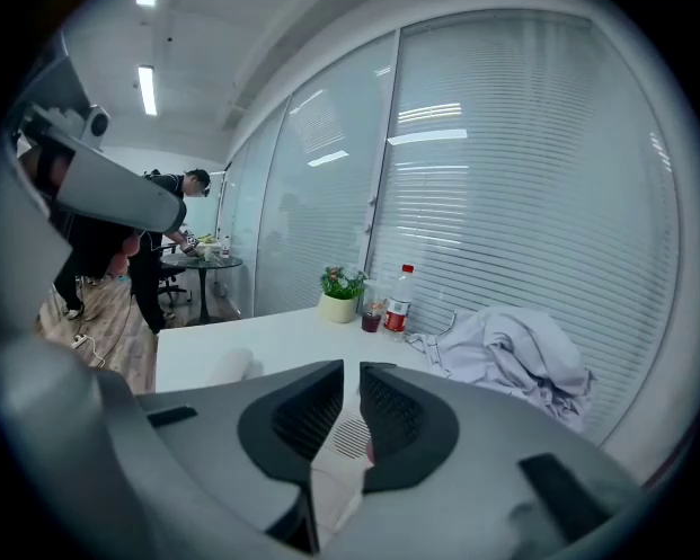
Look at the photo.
**Compute the depth of pixel (424, 228) in camera coordinates.**
about 49.2 cm

**Depth of pixel (292, 270) from the viewer?**
about 97.5 cm

**From the camera's point of view, is pixel (366, 169) more than 40 cm away?**
yes

**Estimate how far from the lens pixel (505, 314) is.**
about 26.9 cm

**Which is at less depth: pixel (460, 174) or pixel (276, 281)?**
pixel (460, 174)

**Can you measure pixel (265, 193) to pixel (460, 174)?**
about 138.3 cm

**Where along the depth axis is pixel (265, 193), counting from the camera?**
about 123.1 cm

